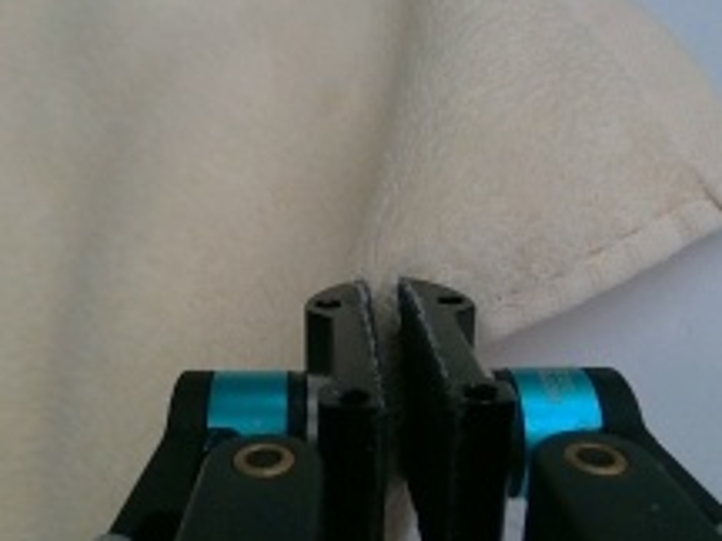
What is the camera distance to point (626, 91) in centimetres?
15.0

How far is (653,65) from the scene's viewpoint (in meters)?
0.155

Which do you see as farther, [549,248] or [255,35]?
[255,35]

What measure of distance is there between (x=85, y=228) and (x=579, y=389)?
11.0 cm

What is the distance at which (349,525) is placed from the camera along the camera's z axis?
80 millimetres

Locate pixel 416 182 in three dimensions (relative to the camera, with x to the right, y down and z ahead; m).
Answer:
(0.010, -0.016, 0.136)

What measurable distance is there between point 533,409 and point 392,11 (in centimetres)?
12.5

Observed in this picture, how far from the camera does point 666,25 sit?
16.9 cm

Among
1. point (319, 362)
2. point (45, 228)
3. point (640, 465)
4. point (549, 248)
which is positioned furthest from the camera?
point (45, 228)

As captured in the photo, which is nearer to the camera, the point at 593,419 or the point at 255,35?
the point at 593,419

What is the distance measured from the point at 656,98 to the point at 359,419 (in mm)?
103

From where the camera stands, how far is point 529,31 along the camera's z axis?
16.1 centimetres

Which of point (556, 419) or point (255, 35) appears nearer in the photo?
point (556, 419)

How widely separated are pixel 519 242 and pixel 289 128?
0.200ft

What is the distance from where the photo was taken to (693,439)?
4.75 inches

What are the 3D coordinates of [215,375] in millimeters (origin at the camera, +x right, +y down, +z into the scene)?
(-18, 13, 87)

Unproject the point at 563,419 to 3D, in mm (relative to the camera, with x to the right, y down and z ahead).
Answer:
(22, 17, 82)

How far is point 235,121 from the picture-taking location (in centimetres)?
16.4

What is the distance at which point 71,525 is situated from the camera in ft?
0.386

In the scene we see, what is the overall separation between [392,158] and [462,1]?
0.161 feet

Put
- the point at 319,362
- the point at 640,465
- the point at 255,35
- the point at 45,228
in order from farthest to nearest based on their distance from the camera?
the point at 255,35
the point at 45,228
the point at 319,362
the point at 640,465

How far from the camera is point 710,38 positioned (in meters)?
0.167
